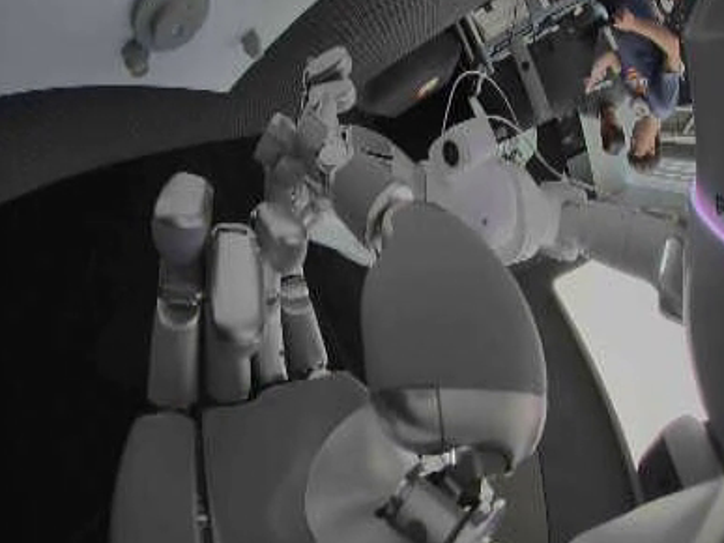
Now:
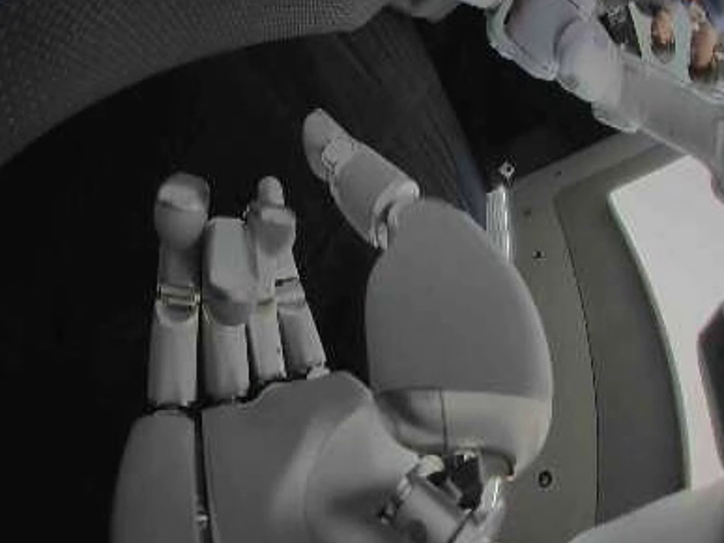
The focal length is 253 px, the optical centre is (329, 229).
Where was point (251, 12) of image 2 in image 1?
[170, 123]
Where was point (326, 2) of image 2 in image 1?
[261, 111]
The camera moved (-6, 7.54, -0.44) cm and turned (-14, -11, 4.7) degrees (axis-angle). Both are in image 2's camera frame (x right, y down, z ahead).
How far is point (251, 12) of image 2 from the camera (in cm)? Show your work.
Same point in image 1: (170, 123)
Lens distortion: too large to triangulate
Depth by eye ≈ 29.6 cm
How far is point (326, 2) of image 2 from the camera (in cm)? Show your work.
Same point in image 1: (261, 111)
Lens distortion: too large to triangulate
Depth by eye ≈ 42.2 cm
